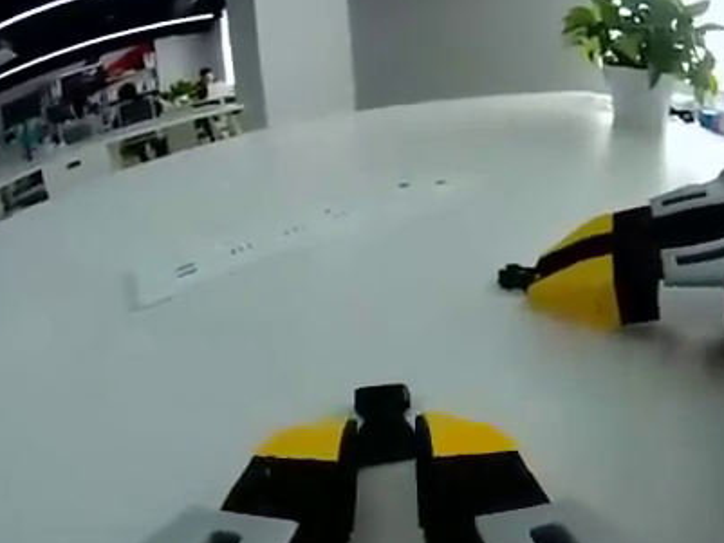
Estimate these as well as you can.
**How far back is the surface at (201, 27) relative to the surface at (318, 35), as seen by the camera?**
1519 mm.

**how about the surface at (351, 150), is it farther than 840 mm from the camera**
No.

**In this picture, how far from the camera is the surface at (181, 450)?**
126 mm.

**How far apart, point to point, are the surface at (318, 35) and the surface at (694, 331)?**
2985 mm.

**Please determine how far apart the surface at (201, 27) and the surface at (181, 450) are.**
5459 mm.

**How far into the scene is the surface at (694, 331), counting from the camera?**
142 mm.

